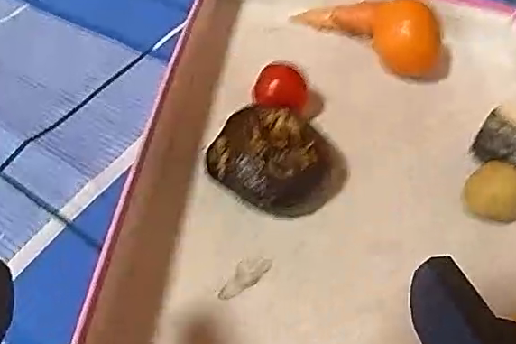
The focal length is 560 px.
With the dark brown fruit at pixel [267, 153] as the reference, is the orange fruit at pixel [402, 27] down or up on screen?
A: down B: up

B

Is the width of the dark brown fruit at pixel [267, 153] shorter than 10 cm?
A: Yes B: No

A

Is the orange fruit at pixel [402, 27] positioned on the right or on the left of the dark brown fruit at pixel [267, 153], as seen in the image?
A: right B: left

A

